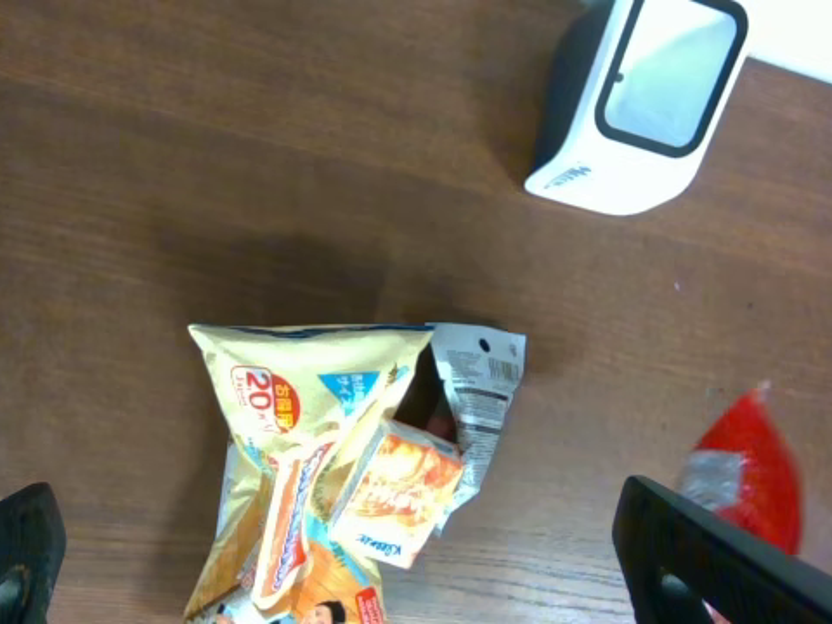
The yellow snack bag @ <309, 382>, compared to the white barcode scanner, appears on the left side in the image.
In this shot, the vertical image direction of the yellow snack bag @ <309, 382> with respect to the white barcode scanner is down.
